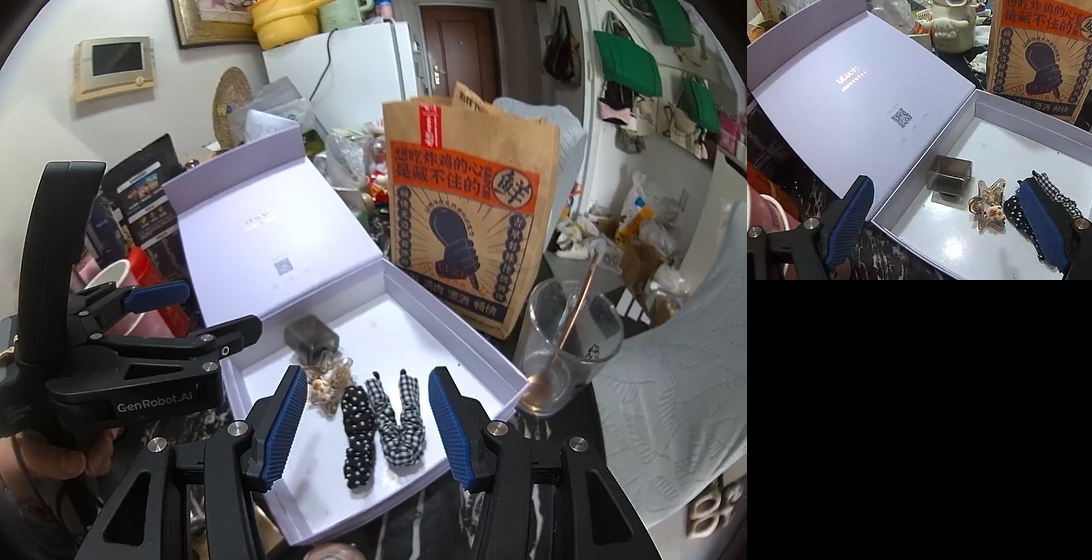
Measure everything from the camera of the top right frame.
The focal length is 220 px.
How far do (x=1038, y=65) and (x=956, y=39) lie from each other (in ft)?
0.694

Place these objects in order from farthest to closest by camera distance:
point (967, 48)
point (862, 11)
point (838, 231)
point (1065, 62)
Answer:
point (967, 48), point (862, 11), point (1065, 62), point (838, 231)

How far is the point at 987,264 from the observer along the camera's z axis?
205 millimetres

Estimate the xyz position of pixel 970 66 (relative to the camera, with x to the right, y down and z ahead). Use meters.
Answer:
(0.102, -0.148, 0.411)

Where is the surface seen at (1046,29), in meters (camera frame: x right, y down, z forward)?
(0.143, -0.126, 0.194)

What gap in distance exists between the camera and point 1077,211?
7.52 inches

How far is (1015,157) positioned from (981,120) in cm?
8.2

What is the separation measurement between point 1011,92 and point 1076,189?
16.6 centimetres

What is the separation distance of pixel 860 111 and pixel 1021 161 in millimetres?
219

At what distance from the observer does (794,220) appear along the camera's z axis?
15.8 cm

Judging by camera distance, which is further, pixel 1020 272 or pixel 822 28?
pixel 822 28

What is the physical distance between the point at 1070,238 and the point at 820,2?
13.37 inches

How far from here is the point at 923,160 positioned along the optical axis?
0.797 feet

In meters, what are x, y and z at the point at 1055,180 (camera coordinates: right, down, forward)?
(0.178, 0.059, 0.247)

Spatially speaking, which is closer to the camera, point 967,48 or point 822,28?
point 822,28

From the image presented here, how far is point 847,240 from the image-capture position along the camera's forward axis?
8.3 centimetres

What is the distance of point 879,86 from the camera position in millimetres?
257

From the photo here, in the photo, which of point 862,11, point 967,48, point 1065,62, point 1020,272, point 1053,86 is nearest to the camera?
point 1020,272

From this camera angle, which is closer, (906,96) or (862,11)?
(906,96)

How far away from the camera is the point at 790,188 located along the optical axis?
30.3cm

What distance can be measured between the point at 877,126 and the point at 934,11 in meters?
0.288

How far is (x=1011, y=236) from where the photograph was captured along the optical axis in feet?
0.717

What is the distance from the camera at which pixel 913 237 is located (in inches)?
9.42
